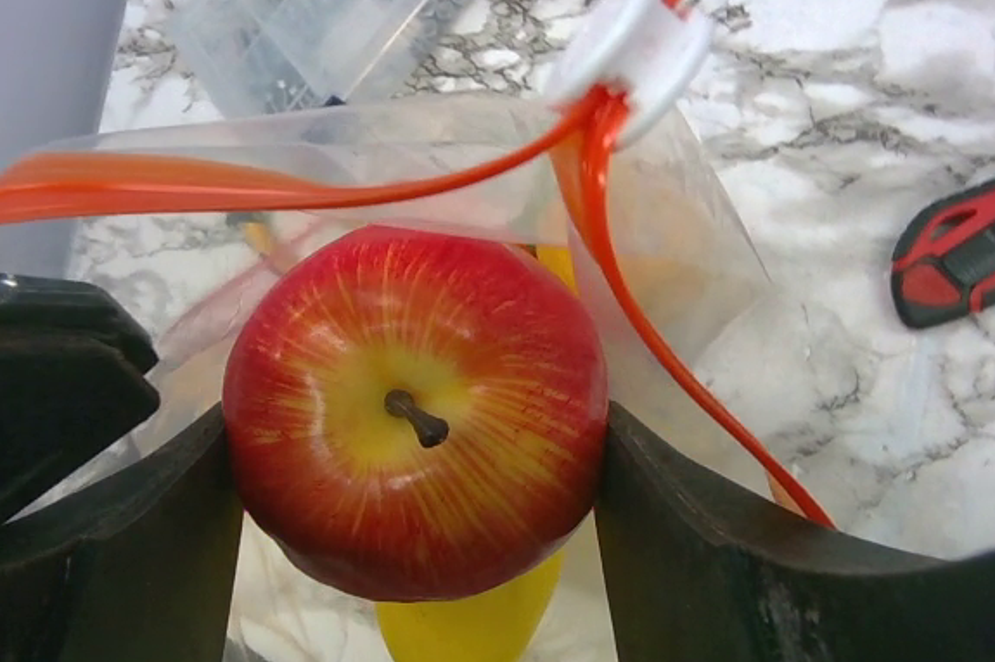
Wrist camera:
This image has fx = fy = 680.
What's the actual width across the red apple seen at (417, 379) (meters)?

~0.069m

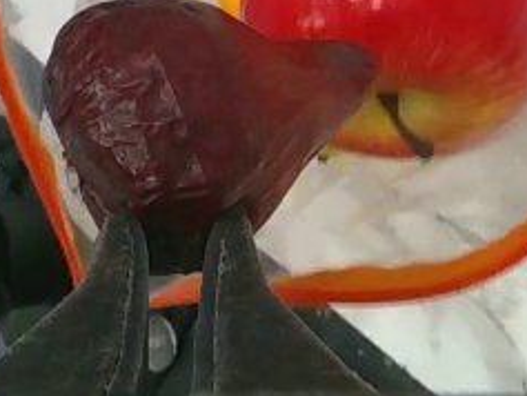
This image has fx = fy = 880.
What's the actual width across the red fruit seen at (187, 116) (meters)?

~0.044m

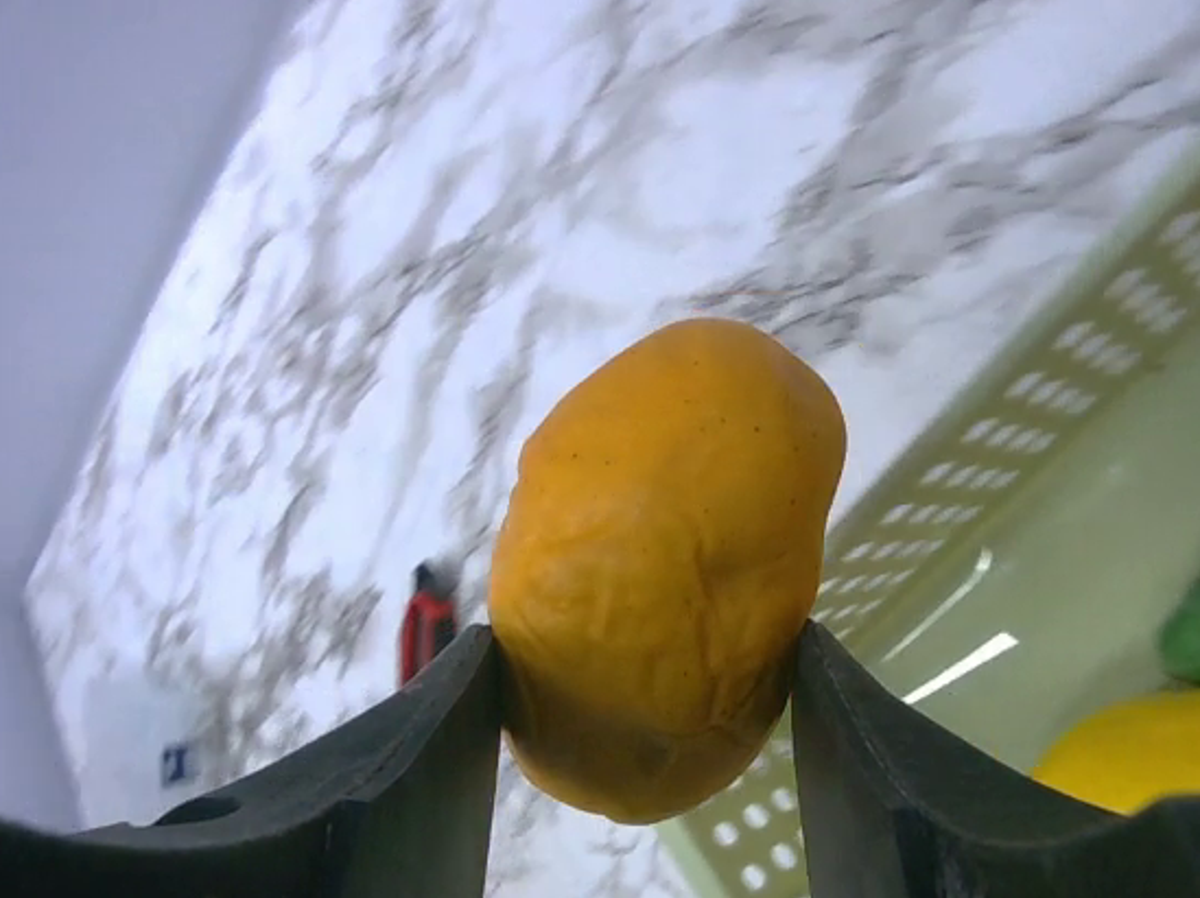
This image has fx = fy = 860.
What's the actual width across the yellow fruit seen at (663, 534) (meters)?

~0.048m

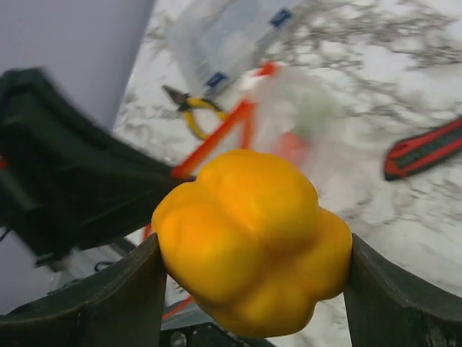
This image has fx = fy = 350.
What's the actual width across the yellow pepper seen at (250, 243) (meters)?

~0.057m

